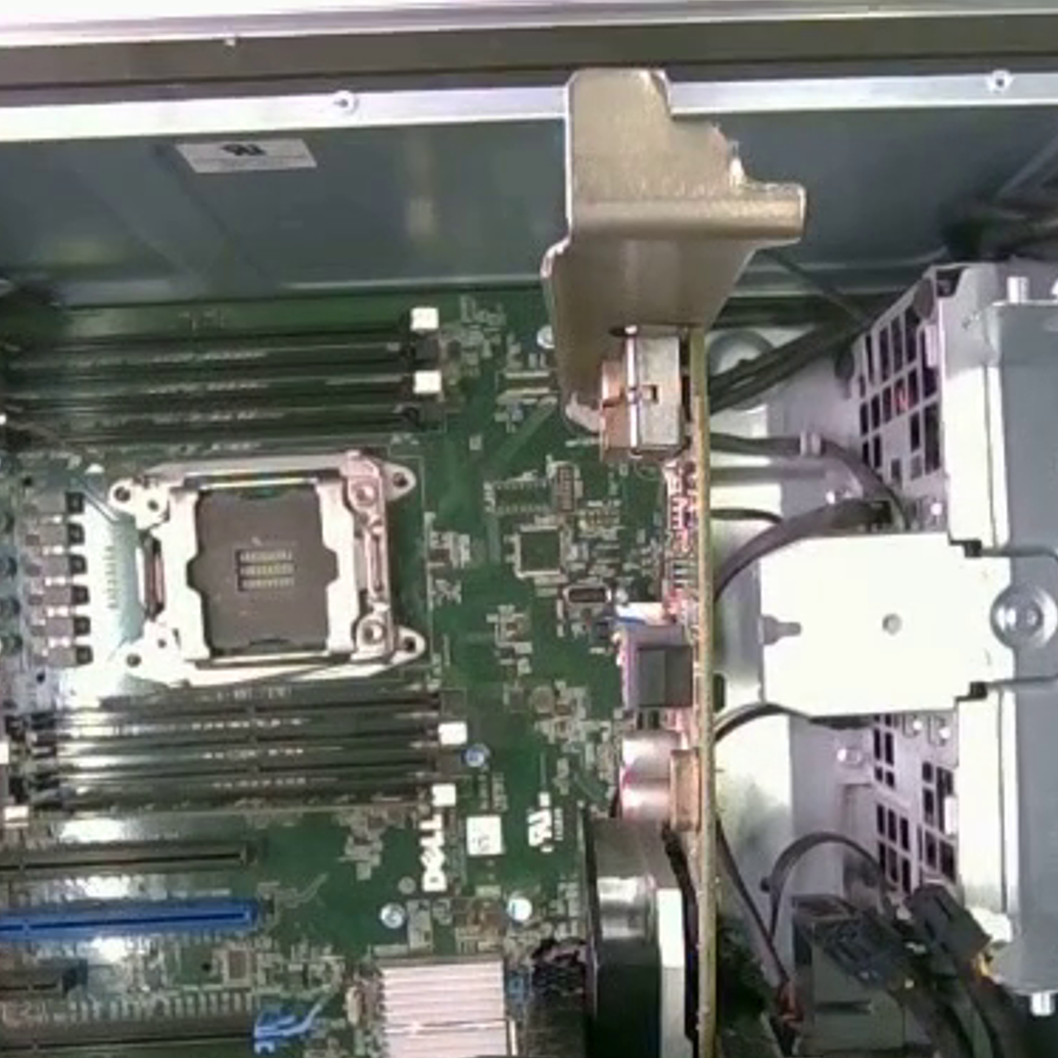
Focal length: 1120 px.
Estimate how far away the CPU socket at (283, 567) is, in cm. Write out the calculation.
Actual size ≈ 8.2 cm
Edge pixels: (146, 575), (389, 562)
Size in pixels = √((389 − 146)² + (575 − 562)²) = 243 px
Distance = focal length × actual size / size in pixels = 1120 × 8.2 / 243 = 37.8 cm
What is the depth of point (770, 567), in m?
0.304
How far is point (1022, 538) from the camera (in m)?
0.306
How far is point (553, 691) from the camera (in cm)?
38.2
